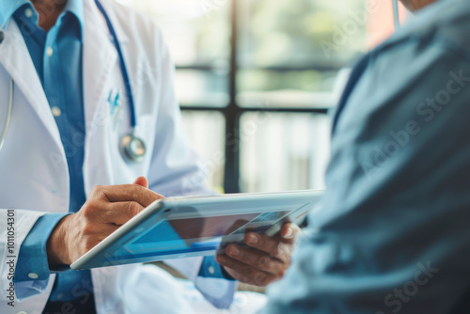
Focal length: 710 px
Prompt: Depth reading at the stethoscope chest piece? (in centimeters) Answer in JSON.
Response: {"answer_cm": 95.8}

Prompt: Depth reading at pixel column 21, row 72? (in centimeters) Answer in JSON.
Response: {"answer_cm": 85.6}

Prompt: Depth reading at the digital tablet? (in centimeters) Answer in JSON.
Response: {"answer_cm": 70.8}

